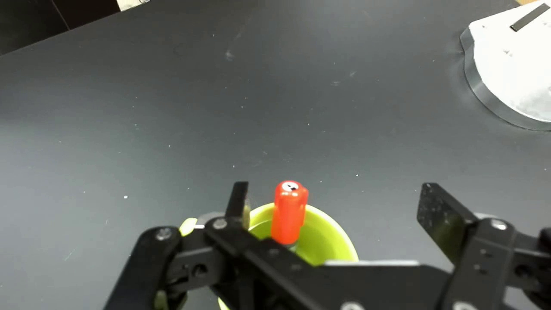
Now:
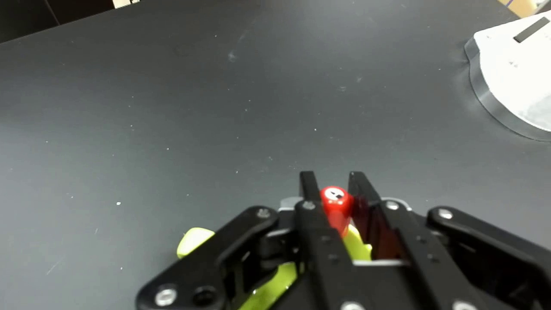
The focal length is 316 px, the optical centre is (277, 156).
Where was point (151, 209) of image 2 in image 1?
[154, 202]
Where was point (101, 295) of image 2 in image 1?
[111, 279]
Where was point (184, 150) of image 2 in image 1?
[183, 146]
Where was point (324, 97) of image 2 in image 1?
[317, 92]
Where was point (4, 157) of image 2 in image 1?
[21, 157]
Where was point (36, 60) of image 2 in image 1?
[47, 65]
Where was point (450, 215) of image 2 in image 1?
on the gripper
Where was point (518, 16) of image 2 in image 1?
[518, 3]
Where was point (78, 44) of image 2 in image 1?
[84, 48]
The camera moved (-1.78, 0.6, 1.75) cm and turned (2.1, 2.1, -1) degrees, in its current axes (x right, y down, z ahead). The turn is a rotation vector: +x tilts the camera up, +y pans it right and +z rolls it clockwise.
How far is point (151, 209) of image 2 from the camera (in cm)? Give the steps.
In image 1: (154, 202)
Lens distortion: small
Without the rotation = (154, 202) rotated by (-2.1, -2.1, 1) degrees = (139, 212)
Parallax in x = 139 - 151 = -12 px
Pixels from centre = 139 - 277 = -138 px
Depth = (focal length × move right - pixels from centre × move ahead) / parallax = (316 × (-1.78) - (-138) × 1.75) / (-12) = (-562.48 - (-241.5)) / (-12) = -320.98 / (-12) = 26.7 cm
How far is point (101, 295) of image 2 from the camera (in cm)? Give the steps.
In image 1: (111, 279)
Lens distortion: small
Without the rotation = (111, 279) rotated by (-2.1, -2.1, 1) degrees = (91, 292)
Parallax in x = 91 - 101 = -10 px
Pixels from centre = 91 - 277 = -186 px
Depth = (focal length × move right - pixels from centre × move ahead) / parallax = (316 × (-1.78) - (-186) × 1.75) / (-10) = (-562.48 - (-325.5)) / (-10) = -236.98 / (-10) = 23.7 cm
